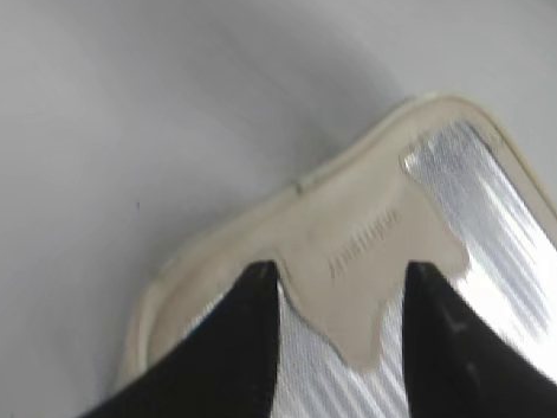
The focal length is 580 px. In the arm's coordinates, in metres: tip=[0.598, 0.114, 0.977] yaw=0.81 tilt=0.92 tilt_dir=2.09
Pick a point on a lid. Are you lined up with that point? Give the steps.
Lid: pixel (364, 248)
Going straight down, the gripper lands at: (188, 402)
Error right in the picture ≈ 0.039 m
Error up in the picture ≈ 0.042 m
Picture right, in the arm's axes = (cos(yaw), sin(yaw)) = (cos(0.81), sin(0.81)) = (0.689, 0.724)
Picture up, in the arm's axes = (-sin(yaw), cos(yaw)) = (-0.724, 0.689)
Move = error right · picture right + error up · picture up = 0.039 · (0.689, 0.724) + 0.042 · (-0.724, 0.689) = (-0.004, 0.057) m
Target = tip + move = (0.598, 0.114) + (-0.004, 0.057) = (0.594, 0.171) m
Distance to move = √((-0.004)² + 0.057²) = 0.057 m
Lined up (within 0.02 m)? 0.057 ≥ 0.02, so no
